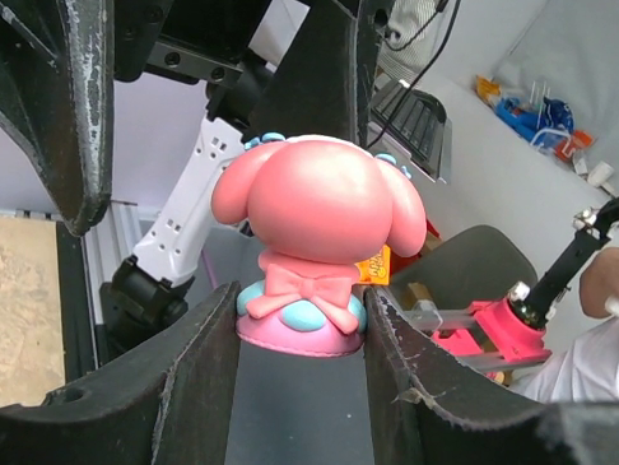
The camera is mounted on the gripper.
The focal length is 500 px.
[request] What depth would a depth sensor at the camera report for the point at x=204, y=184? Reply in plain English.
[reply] Approximately 0.526 metres.
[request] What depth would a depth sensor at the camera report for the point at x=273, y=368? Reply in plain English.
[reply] Approximately 0.742 metres.
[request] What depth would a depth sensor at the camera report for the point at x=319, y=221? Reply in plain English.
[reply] Approximately 0.124 metres.
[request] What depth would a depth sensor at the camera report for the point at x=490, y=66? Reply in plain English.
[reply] Approximately 2.630 metres.
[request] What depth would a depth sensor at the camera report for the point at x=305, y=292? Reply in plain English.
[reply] Approximately 0.130 metres.
